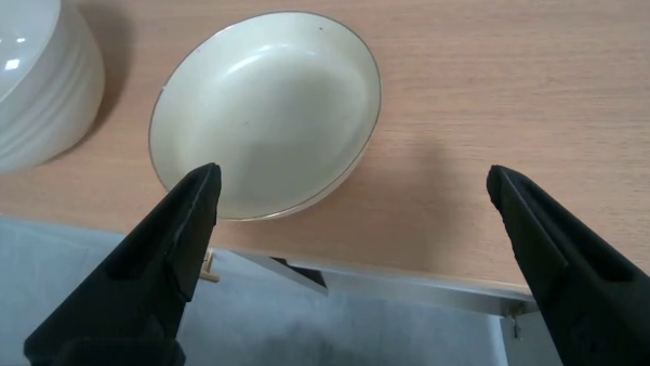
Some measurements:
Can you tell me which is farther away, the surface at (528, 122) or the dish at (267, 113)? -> The dish at (267, 113).
